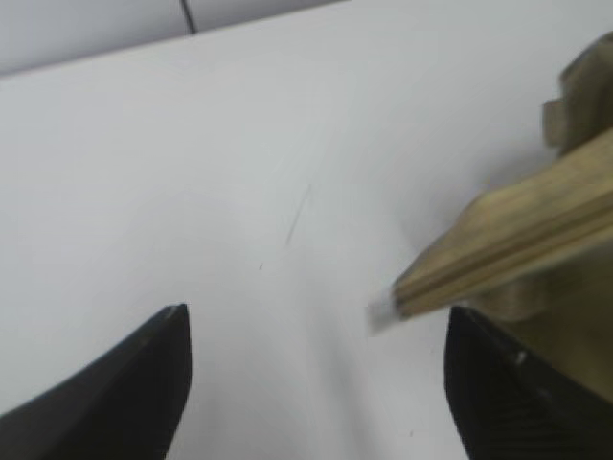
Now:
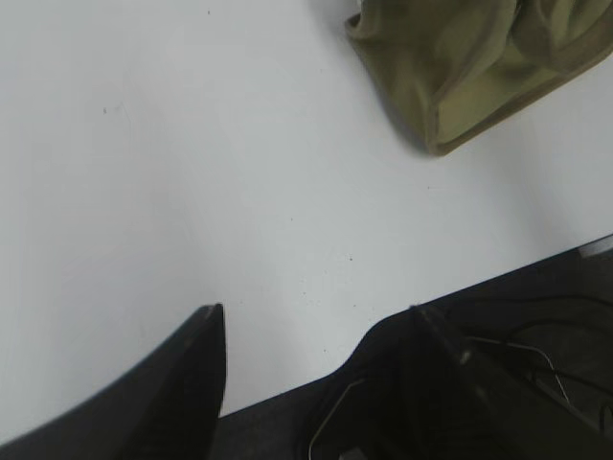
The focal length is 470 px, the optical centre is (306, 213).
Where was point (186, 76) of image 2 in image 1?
[237, 323]
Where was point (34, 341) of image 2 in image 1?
out of view
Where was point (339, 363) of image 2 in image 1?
out of view
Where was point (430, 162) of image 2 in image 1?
out of view
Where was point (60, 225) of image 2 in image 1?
out of view
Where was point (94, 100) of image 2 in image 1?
hidden
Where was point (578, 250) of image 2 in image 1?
out of view
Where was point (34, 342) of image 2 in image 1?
out of view
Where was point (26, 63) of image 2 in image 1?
[12, 303]
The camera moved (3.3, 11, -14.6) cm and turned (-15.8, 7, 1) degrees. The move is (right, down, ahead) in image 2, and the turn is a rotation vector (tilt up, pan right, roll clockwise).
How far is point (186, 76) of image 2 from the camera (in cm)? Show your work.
Match in image 1: (237, 323)
Lens distortion: small
Without the rotation = (237, 323) rotated by (15.8, -7, -1) degrees = (180, 194)
Parallax in y = 194 − 76 = 118 px
Pixels from centre = 194 − 213 = -19 px
Depth = (focal length × move down − pixels from centre × move ahead) / parallax = (470 × 11 − (-19) × (-14.6)) / 118 = (5170 − 277.4) / 118 = 4892.6 / 118 = 41.5 cm
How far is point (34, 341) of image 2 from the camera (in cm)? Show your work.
Match in image 1: out of view, so can't triangulate
Estimated depth ≈ 34.7 cm
